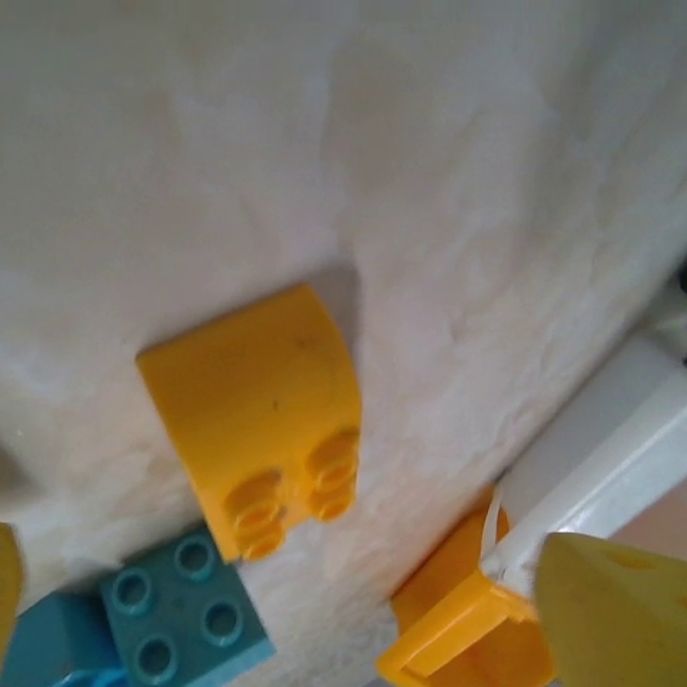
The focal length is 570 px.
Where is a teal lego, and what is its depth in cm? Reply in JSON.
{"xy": [173, 611], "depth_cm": 12.9}
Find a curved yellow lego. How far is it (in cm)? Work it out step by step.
Pixel: (255, 417)
Opposite edges: (183, 463), (357, 386)
Span in pixels = sqrt((357 - 183)^2 + (463 - 386)^2) = 190 px
Actual span: about 3.2 cm
Distance from the camera = focal length * actual span / span in pixels = 570 * 3.2 / 190 = 9.6 cm
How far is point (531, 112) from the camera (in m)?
0.093
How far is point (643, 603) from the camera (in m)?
0.066
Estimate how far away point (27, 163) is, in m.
0.060
